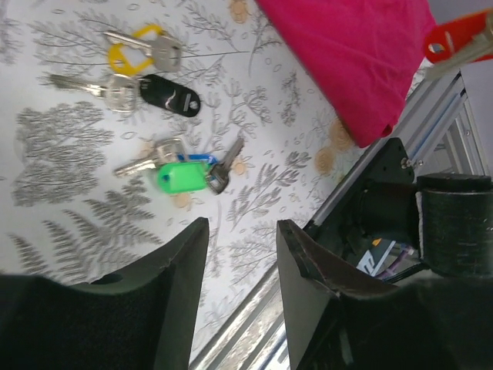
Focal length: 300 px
To line up with the small key at (218, 177), the gripper must shift left.
To line up with the red cloth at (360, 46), the gripper must shift right.
To line up with the black key at (159, 92), the gripper must shift left.
The axial distance from the jaws to the small key at (218, 177) is 8 centimeters.
